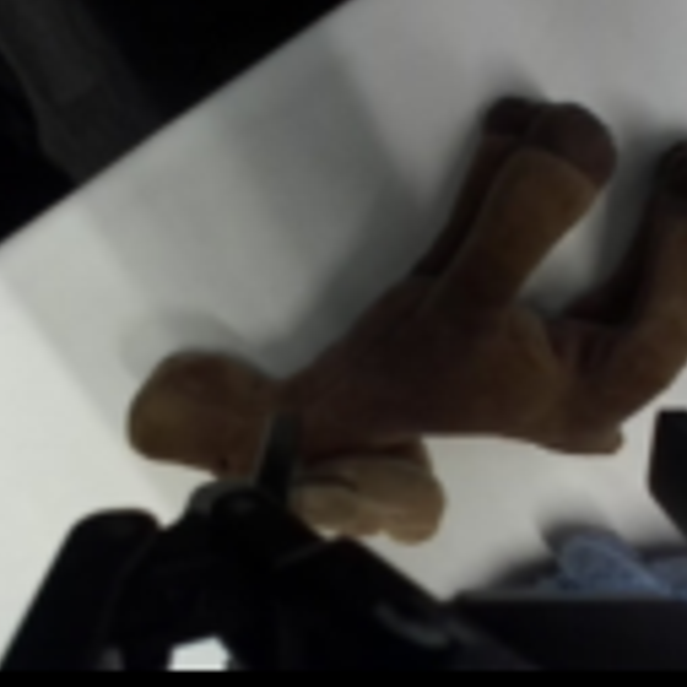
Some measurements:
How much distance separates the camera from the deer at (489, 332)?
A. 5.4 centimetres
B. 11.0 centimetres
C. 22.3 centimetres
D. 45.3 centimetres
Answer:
C
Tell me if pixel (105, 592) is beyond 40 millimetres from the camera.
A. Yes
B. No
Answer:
A
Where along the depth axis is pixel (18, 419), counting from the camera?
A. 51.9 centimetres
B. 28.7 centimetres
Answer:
B
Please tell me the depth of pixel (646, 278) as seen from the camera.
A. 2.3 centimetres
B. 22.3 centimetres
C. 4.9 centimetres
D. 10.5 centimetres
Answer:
B
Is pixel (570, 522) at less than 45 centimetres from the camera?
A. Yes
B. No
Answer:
A
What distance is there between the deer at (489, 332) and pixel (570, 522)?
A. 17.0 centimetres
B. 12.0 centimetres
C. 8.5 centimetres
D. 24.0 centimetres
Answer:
B
